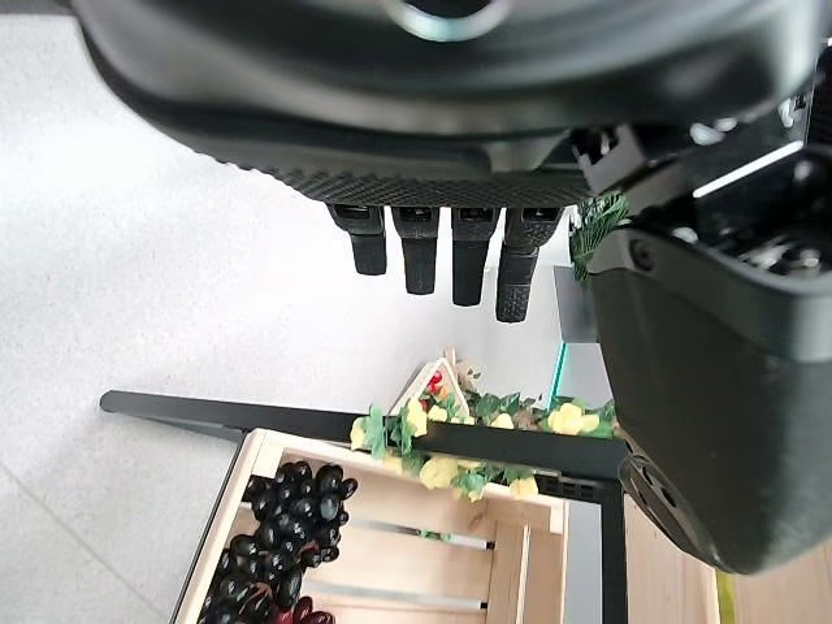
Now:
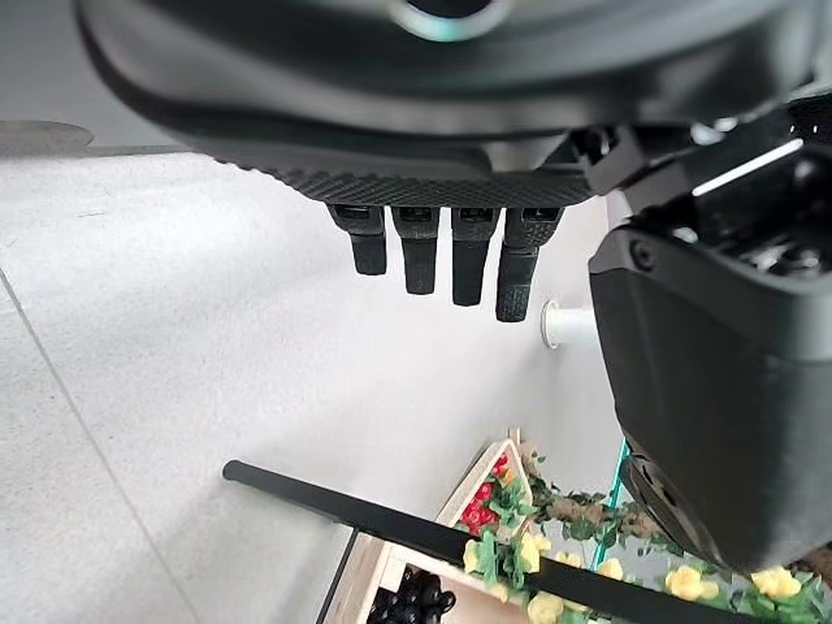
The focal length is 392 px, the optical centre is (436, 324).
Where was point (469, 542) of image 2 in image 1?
[357, 420]
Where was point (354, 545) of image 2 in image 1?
[240, 447]
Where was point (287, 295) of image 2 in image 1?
[154, 201]
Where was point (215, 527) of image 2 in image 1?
[101, 462]
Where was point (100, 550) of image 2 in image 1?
out of view
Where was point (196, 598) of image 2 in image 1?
[93, 537]
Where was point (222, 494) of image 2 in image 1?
[105, 428]
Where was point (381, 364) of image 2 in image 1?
[291, 284]
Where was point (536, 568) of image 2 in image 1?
[423, 431]
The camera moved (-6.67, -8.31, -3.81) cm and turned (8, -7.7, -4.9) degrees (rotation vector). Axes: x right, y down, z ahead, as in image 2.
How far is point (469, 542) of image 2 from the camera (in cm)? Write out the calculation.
Match in image 1: (357, 420)
Lens distortion: small
Corrected for the turn = (357, 420) rotated by (-8, 7.7, 4.9) degrees = (398, 473)
Disparity in x = 398 - 469 = -71 px
Pixels from centre = 398 - 436 = -38 px
Depth = (focal length * move right - pixels from centre * move ahead) / disparity = (392 * (-6.67) - (-38) * (-3.81)) / (-71) = (-2614.64 - 144.78) / (-71) = -2759.42 / (-71) = 38.9 cm
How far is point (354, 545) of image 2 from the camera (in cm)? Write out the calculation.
Match in image 1: (240, 447)
Lens distortion: small
Corrected for the turn = (240, 447) rotated by (-8, 7.7, 4.9) degrees = (282, 486)
Disparity in x = 282 - 354 = -72 px
Pixels from centre = 282 - 436 = -154 px
Depth = (focal length * move right - pixels from centre * move ahead) / disparity = (392 * (-6.67) - (-154) * (-3.81)) / (-72) = (-2614.64 - 586.74) / (-72) = -3201.38 / (-72) = 44.5 cm
